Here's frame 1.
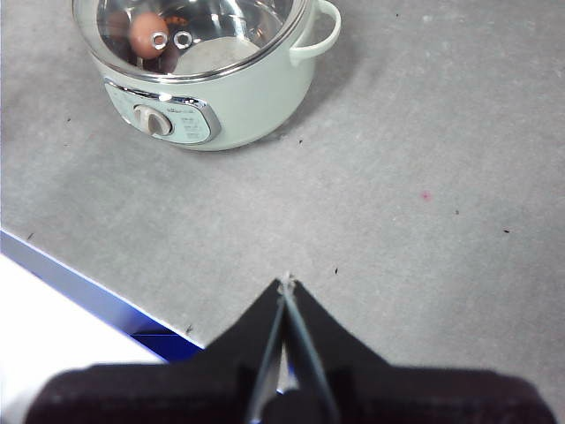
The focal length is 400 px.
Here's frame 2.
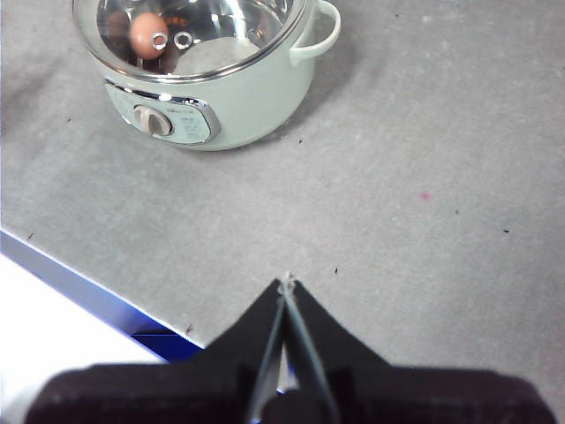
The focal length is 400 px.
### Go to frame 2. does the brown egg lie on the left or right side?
left

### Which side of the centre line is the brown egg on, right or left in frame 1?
left

